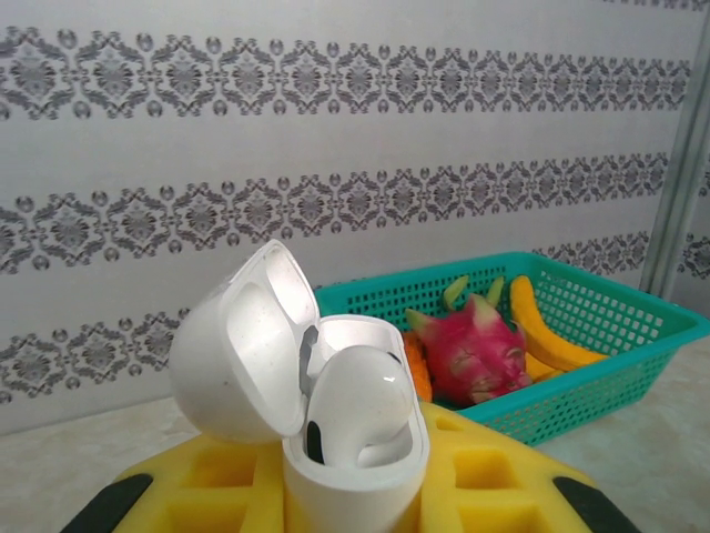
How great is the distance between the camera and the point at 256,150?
1.485 ft

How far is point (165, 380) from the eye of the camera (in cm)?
49.1

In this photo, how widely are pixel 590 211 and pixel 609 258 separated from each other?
0.110 m

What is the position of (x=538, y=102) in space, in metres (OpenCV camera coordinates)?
(0.253, -0.222, 0.575)

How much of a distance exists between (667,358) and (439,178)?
313 millimetres

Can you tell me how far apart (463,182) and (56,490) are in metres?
0.542

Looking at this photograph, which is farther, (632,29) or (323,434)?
(632,29)

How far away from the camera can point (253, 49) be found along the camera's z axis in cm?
42.1

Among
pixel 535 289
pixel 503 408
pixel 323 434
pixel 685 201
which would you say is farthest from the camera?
pixel 685 201

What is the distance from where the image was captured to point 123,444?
1.401 feet

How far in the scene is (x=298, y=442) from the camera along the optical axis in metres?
0.063

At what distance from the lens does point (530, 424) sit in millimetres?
379

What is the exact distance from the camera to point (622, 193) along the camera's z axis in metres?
0.697

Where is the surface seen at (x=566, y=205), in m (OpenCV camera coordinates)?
(0.330, -0.097, 0.655)

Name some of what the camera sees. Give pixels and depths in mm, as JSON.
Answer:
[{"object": "open white case", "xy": [333, 466], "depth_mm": 63}]

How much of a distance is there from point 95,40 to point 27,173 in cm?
13.1

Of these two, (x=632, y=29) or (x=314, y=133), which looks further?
(x=632, y=29)

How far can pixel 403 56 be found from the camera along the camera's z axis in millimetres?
482
